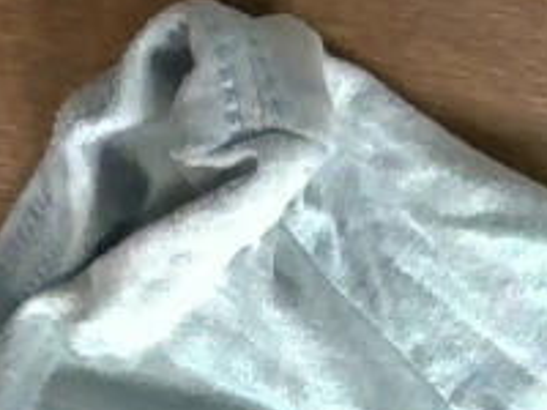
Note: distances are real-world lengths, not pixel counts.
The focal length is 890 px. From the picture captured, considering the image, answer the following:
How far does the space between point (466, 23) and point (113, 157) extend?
0.064 metres

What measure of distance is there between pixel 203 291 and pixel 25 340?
1.24 inches

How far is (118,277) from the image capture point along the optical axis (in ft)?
0.485

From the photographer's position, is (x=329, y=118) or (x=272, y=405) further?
(x=272, y=405)

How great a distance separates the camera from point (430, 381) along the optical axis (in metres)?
0.168

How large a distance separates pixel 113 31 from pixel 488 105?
6.7 cm

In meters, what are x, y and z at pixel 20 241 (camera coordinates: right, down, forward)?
(-0.044, 0.006, 0.155)

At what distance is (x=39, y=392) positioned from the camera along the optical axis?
159 mm

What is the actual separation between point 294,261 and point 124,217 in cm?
3.1

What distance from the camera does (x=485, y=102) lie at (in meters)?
0.156

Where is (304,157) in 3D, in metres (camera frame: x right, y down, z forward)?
(0.005, -0.008, 0.140)

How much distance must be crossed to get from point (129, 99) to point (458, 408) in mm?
84

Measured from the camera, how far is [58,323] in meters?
0.153

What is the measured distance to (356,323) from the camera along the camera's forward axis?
163mm

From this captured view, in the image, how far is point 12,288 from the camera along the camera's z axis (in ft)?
0.512

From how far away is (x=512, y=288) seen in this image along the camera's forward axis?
6.31 inches

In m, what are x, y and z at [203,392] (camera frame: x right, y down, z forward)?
(-0.013, 0.034, 0.164)

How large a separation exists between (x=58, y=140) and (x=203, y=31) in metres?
0.032

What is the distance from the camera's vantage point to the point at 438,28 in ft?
0.499
